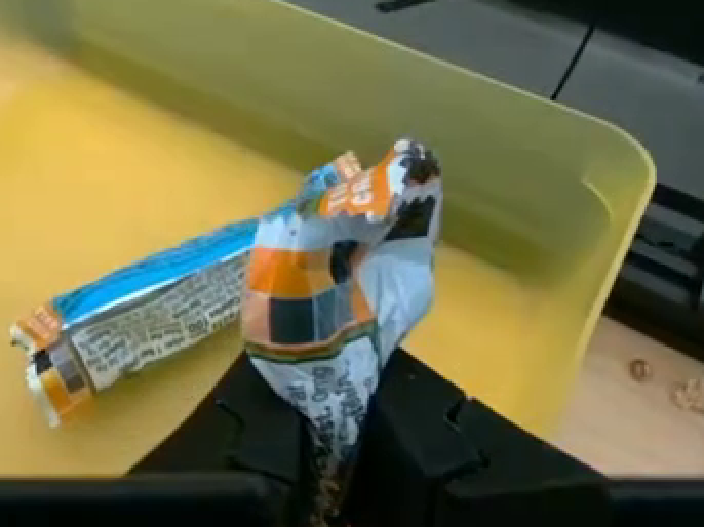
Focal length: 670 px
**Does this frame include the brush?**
No

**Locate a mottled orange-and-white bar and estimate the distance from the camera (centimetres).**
(339,273), 8 cm

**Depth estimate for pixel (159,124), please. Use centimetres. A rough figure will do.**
27 cm

